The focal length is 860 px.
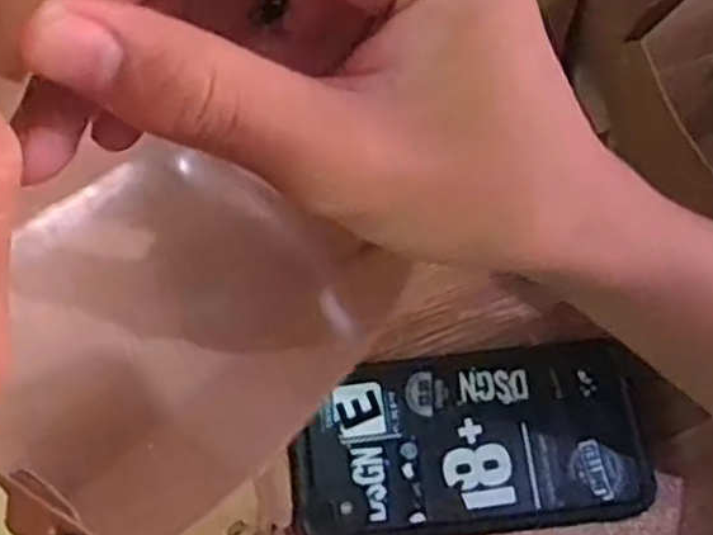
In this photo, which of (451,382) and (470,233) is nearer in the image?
(470,233)

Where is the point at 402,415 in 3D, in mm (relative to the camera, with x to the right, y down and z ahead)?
(20, 63, 372)

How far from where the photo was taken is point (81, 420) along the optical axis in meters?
0.244

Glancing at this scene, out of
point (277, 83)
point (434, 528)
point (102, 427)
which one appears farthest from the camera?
point (434, 528)

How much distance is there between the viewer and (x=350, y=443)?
0.371 m

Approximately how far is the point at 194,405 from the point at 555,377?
0.181m

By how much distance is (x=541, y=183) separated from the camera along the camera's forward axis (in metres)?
0.162

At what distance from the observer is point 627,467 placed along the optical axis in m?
0.361

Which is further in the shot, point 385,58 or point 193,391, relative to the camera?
point 193,391

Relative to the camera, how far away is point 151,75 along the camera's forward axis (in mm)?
133

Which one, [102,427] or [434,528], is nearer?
[102,427]

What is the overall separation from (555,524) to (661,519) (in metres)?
0.046

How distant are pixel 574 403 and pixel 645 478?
0.041 meters

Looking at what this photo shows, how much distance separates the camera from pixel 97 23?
0.128 meters

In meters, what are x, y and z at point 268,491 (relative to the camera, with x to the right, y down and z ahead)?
(-0.037, 0.093, 0.366)

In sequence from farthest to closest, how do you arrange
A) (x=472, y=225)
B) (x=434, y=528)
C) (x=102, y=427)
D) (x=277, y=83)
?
(x=434, y=528), (x=102, y=427), (x=472, y=225), (x=277, y=83)

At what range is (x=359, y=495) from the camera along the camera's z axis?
364 millimetres

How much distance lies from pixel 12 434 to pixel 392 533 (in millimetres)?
177

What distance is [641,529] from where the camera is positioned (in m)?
0.361

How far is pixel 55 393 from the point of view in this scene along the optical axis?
0.243 metres

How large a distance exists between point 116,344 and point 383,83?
0.139 meters

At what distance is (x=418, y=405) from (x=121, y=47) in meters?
0.267

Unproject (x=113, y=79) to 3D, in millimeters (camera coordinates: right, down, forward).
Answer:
(-38, -29, 133)
